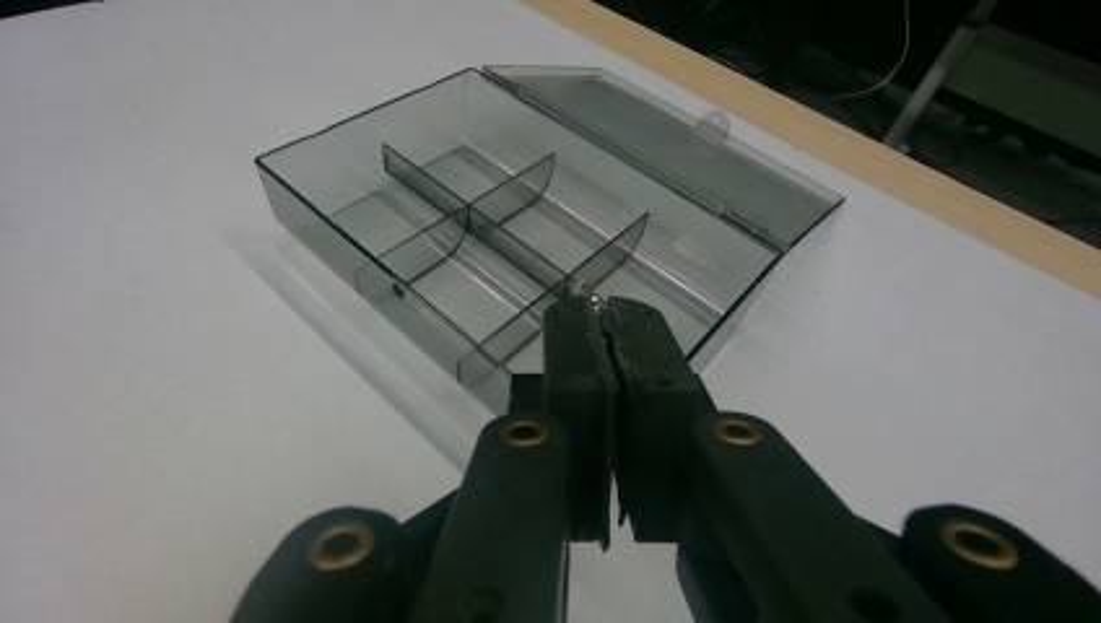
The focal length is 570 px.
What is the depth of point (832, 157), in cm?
39.1
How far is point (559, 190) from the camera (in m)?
0.303
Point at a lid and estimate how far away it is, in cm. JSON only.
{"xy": [762, 195], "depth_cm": 32.6}
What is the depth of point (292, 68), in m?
0.354
